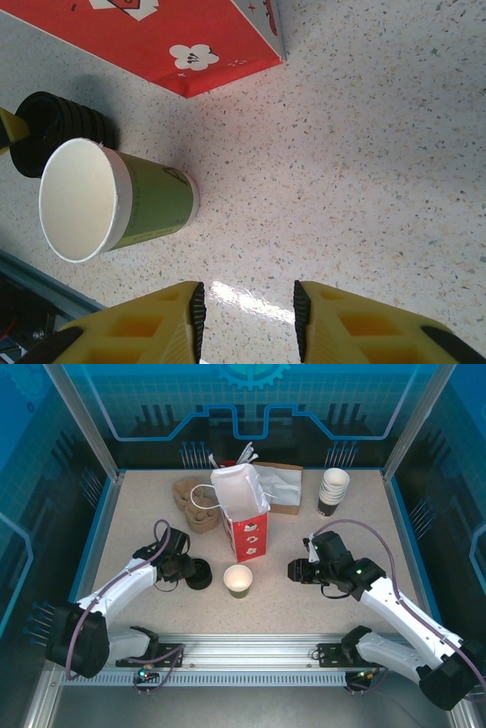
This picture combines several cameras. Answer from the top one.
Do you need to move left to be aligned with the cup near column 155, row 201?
yes
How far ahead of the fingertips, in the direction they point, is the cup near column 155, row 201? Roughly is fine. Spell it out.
thirteen centimetres
